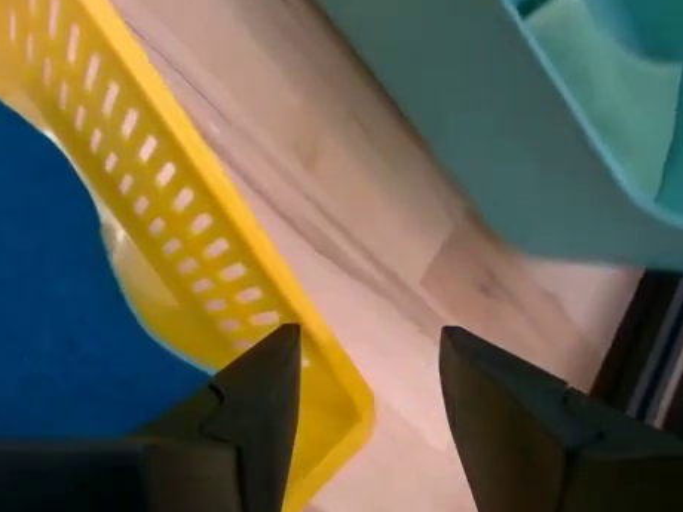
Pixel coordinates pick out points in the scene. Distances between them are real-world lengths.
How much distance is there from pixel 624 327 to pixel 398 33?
7.33 inches

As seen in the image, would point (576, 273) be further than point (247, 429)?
Yes

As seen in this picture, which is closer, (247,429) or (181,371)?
(247,429)

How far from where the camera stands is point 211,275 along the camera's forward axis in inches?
5.14

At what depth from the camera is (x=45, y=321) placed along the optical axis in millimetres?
128

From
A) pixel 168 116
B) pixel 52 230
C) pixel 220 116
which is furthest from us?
pixel 220 116

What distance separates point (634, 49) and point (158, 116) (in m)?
0.269

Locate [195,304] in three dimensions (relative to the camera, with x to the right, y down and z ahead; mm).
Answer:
(-44, 15, 144)

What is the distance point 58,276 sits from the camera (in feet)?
0.429

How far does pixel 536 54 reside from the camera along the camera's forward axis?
0.423 ft

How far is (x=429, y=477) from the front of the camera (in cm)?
18.8

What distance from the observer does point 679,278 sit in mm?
247

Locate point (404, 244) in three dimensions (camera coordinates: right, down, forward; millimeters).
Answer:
(25, -5, 195)

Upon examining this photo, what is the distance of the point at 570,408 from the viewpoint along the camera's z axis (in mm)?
68

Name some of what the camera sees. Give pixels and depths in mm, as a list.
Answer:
- small yellow basket (193, 247): 129 mm

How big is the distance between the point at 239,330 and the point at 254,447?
7.5 centimetres

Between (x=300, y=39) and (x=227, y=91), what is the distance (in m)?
0.038

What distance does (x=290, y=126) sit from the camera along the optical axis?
0.178 meters
